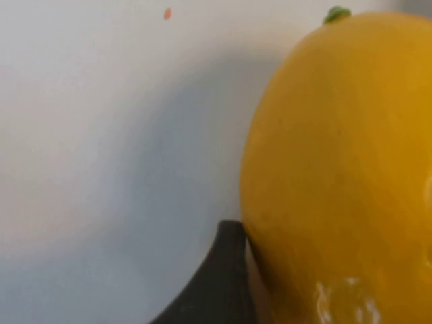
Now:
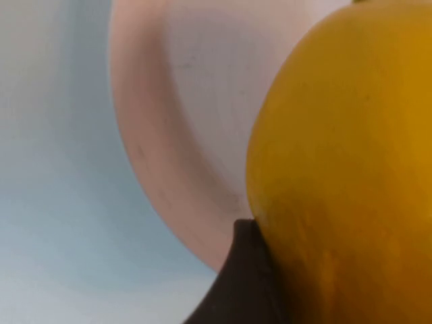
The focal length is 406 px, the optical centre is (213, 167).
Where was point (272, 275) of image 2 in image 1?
on the gripper
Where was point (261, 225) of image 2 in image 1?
on the gripper
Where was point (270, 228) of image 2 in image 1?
on the gripper
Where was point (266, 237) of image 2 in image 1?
on the gripper
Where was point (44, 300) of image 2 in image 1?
out of view
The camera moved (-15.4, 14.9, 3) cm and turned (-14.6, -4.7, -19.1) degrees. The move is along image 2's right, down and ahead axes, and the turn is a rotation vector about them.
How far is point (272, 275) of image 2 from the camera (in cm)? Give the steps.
In image 1: it moves with the camera, so can't triangulate
Depth by eye ~ 8.2 cm
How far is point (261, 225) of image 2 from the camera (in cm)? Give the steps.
In image 1: it moves with the camera, so can't triangulate
Depth by eye ~ 10.3 cm
